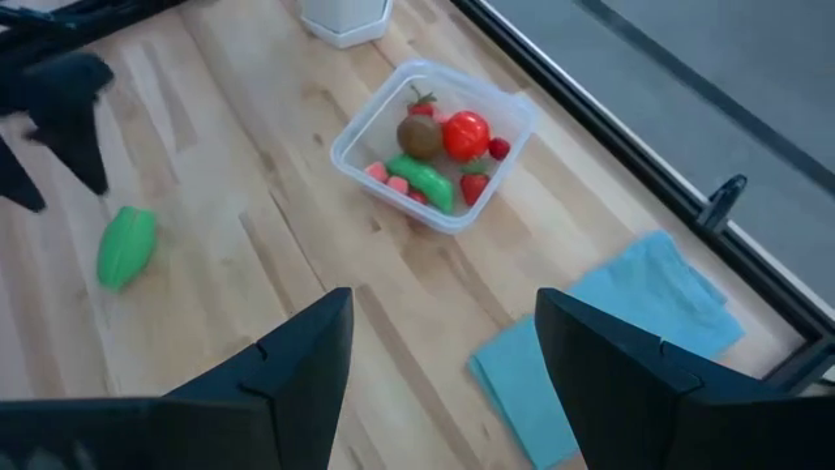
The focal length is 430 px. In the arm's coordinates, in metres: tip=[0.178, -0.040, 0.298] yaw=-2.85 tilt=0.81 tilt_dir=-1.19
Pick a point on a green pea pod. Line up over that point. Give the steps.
Green pea pod: at (424, 178)
Going straight down, the gripper lands at: (458, 400)
Error right in the picture ≈ -0.028 m
Error up in the picture ≈ 0.220 m
Picture right, in the arm's axes = (cos(yaw), sin(yaw)) = (cos(-2.85), sin(-2.85)) = (-0.958, -0.287)
Picture up, in the arm's axes = (-sin(yaw), cos(yaw)) = (0.287, -0.958)
Move = error right × picture right + error up × picture up = -0.028 × (-0.958, -0.287) + 0.220 × (0.287, -0.958) = (0.090, -0.203) m
New position = tip + move = (0.178, -0.040) + (0.090, -0.203) = (0.268, -0.243) m
Distance to move = √(0.090² + (-0.203)²) = 0.222 m
Lined up to begin with (within 0.02 m)? 0.222 ≥ 0.02, so no
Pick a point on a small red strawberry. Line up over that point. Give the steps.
Small red strawberry: at (422, 106)
Going straight down, the gripper lands at: (458, 400)
Error right in the picture ≈ -0.031 m
Error up in the picture ≈ 0.326 m
Picture right, in the arm's axes = (cos(yaw), sin(yaw)) = (cos(-2.85), sin(-2.85)) = (-0.958, -0.287)
Picture up, in the arm's axes = (-sin(yaw), cos(yaw)) = (0.287, -0.958)
Move = error right × picture right + error up × picture up = -0.031 × (-0.958, -0.287) + 0.326 × (0.287, -0.958) = (0.123, -0.303) m
New position = tip + move = (0.178, -0.040) + (0.123, -0.303) = (0.301, -0.343) m
Distance to move = √(0.123² + (-0.303)²) = 0.327 m
Lined up to begin with (within 0.02 m)? 0.327 ≥ 0.02, so no
